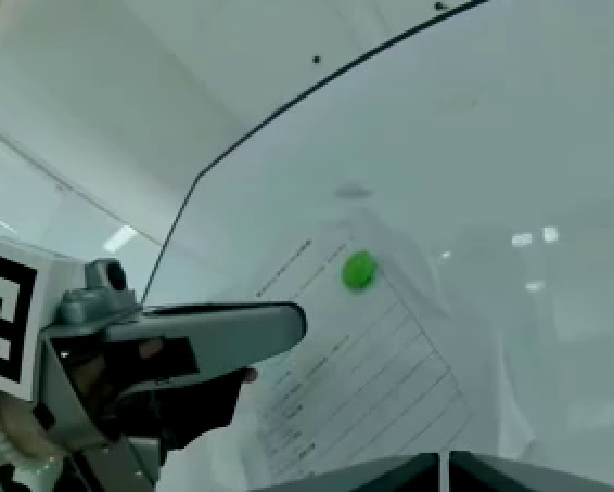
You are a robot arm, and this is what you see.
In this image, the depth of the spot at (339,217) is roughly 30.7 cm.
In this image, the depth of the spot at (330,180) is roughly 35.9 cm.
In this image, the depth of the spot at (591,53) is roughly 18.7 cm.
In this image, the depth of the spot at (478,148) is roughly 22.2 cm.
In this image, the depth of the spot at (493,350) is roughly 13.8 cm.
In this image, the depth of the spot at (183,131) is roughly 309.3 cm.
